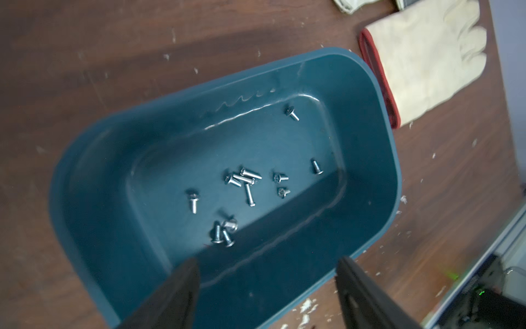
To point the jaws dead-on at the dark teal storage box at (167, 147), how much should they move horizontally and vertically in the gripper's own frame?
Move 8.8 cm left and 2.4 cm up.

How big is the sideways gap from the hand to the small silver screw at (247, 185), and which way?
1.8 cm left, approximately.

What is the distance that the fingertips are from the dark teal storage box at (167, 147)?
12.9 cm, roughly.

